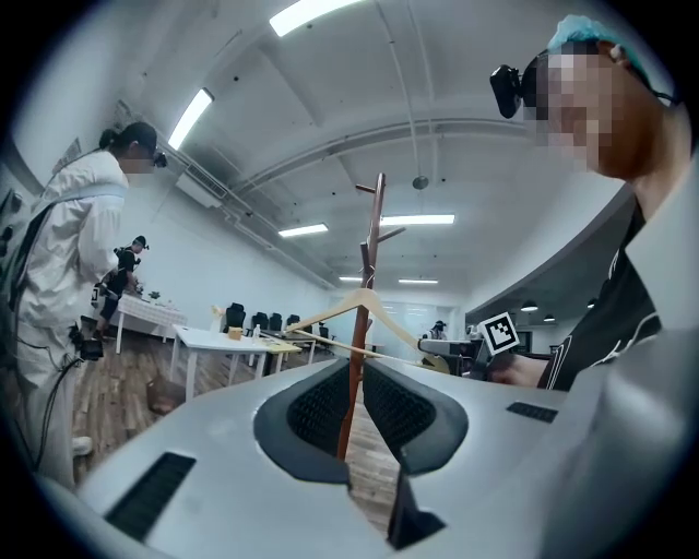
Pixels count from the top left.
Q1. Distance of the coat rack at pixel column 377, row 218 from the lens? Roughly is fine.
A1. 0.5 m.

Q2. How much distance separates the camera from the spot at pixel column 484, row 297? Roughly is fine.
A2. 3.5 m.

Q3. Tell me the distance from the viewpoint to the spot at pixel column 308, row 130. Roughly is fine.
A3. 1.7 m.

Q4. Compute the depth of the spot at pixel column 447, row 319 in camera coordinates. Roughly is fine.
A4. 4.8 m.

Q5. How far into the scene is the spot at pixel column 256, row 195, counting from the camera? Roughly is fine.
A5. 3.3 m.

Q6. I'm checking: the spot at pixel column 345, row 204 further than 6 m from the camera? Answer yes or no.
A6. No.

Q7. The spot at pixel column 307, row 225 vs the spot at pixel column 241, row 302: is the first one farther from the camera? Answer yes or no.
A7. No.

